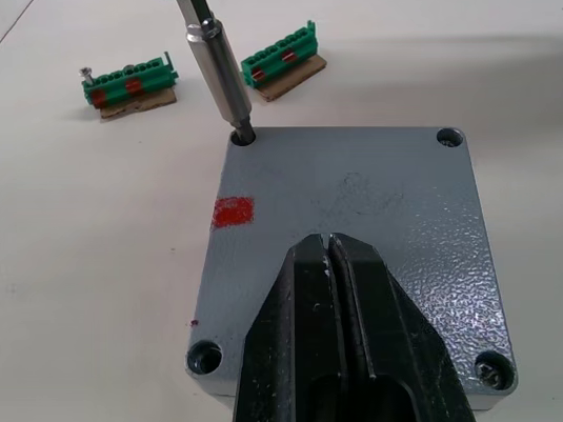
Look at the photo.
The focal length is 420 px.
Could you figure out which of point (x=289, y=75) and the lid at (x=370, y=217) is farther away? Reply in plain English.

Of point (x=289, y=75) and the lid at (x=370, y=217), the one with the larger depth is point (x=289, y=75).

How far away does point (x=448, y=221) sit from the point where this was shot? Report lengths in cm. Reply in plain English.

Looking through the camera, point (x=448, y=221) is about 10.5 cm away.

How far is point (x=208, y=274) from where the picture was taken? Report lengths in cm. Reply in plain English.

The estimated depth of point (x=208, y=274) from the camera is 10.1 cm.

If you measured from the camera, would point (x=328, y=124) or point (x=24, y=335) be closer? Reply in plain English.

Between point (x=328, y=124) and point (x=24, y=335), the one closer to the camera is point (x=24, y=335).

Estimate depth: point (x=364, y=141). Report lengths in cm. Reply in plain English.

The distance between the lens and point (x=364, y=141) is 12.3 cm.

